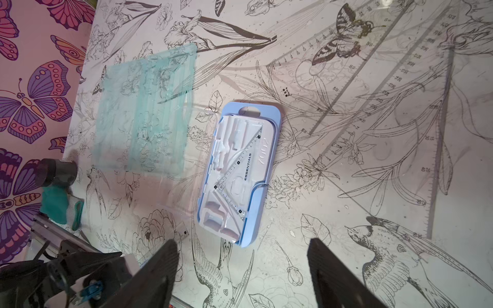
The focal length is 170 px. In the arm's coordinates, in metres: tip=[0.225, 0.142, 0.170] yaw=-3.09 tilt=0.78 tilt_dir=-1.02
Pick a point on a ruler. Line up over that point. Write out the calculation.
Ruler: pixel (237, 172)
Where the gripper would land: (294, 212)
Error right in the image ≈ -0.080 m
Error up in the image ≈ 0.054 m
Image right, in the arm's axes = (cos(yaw), sin(yaw)) = (cos(-3.09), sin(-3.09)) = (-0.999, -0.052)
Image up, in the arm's axes = (-sin(yaw), cos(yaw)) = (0.052, -0.999)
Move = error right · image right + error up · image up = -0.080 · (-0.999, -0.052) + 0.054 · (0.052, -0.999) = (0.083, -0.050) m
Goal = tip + move = (0.225, 0.142) + (0.083, -0.050) = (0.308, 0.092) m
Length of the move = √(0.083² + (-0.050)²) = 0.097 m
Already lined up (within 0.02 m)? 0.097 ≥ 0.02, so no
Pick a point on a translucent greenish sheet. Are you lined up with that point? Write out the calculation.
Translucent greenish sheet: pixel (142, 120)
Where the gripper would land: (294, 212)
Error right in the image ≈ -0.328 m
Error up in the image ≈ 0.175 m
Image right, in the arm's axes = (cos(yaw), sin(yaw)) = (cos(-3.09), sin(-3.09)) = (-0.999, -0.052)
Image up, in the arm's axes = (-sin(yaw), cos(yaw)) = (0.052, -0.999)
Move = error right · image right + error up · image up = -0.328 · (-0.999, -0.052) + 0.175 · (0.052, -0.999) = (0.337, -0.158) m
Goal = tip + move = (0.225, 0.142) + (0.337, -0.158) = (0.562, -0.016) m
Length of the move = √(0.337² + (-0.158)²) = 0.372 m
Lined up (within 0.02 m)? 0.372 ≥ 0.02, so no
